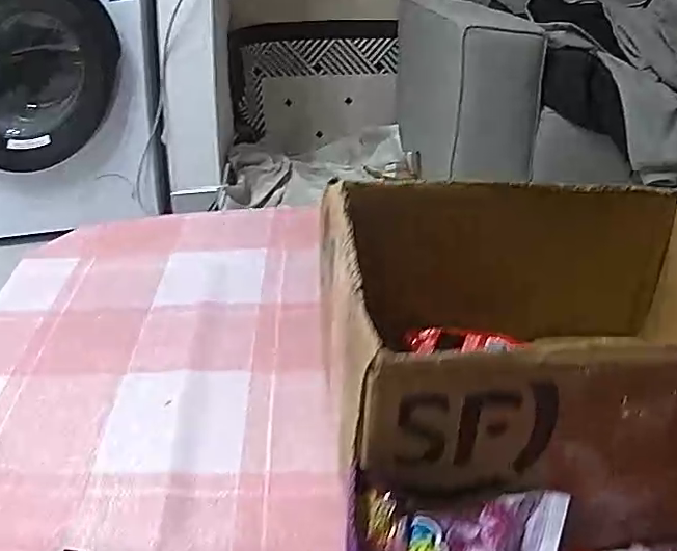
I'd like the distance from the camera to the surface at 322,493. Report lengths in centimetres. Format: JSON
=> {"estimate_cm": 34.1}
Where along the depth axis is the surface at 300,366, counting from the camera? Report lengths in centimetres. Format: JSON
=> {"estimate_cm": 44.7}
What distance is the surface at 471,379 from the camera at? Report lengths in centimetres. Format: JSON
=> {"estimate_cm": 22.6}
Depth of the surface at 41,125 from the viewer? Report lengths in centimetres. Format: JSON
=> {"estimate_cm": 177.8}
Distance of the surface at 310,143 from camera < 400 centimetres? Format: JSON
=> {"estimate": true}
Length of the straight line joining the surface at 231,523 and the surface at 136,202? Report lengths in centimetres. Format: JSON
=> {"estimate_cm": 176.7}
